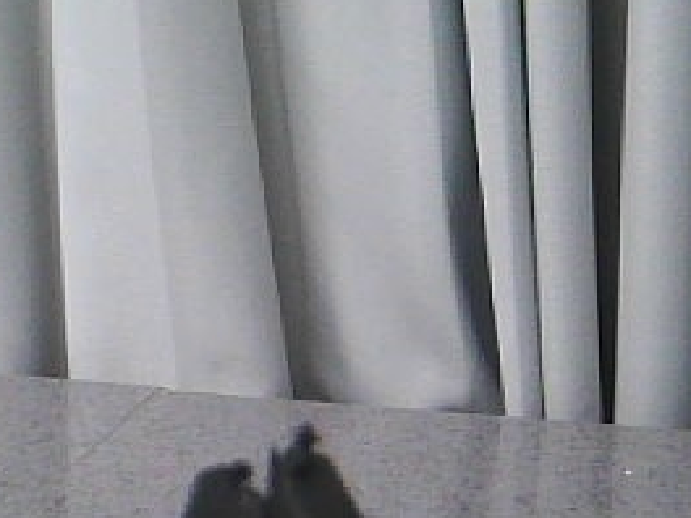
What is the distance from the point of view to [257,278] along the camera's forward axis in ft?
2.309

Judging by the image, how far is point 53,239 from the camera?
745 millimetres

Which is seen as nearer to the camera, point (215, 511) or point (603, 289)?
point (215, 511)

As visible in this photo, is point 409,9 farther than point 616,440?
Yes

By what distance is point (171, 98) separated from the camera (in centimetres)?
67.3

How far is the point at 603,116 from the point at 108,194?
0.269 metres

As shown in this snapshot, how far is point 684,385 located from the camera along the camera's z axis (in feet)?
2.218

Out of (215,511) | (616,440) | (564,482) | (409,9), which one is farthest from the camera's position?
(409,9)

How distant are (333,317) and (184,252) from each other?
95 millimetres

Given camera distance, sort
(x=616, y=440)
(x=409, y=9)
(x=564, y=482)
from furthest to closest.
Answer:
(x=409, y=9)
(x=616, y=440)
(x=564, y=482)

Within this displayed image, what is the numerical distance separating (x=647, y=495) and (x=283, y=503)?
49.1cm

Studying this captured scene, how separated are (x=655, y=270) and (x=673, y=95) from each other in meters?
0.090

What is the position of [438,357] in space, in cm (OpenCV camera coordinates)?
(5.1, 5.4, 71.8)

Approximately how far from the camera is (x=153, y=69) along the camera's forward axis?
670mm

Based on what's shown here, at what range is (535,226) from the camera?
26.55 inches

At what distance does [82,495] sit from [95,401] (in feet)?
0.412

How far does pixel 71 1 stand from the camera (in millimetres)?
685

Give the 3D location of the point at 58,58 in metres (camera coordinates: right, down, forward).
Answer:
(-0.159, -0.111, 0.699)

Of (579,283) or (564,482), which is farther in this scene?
(579,283)

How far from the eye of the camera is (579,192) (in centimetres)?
66.7

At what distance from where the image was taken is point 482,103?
665mm

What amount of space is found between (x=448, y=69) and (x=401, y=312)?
0.137m

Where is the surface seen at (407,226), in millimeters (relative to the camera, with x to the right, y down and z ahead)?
(33, -18, 702)
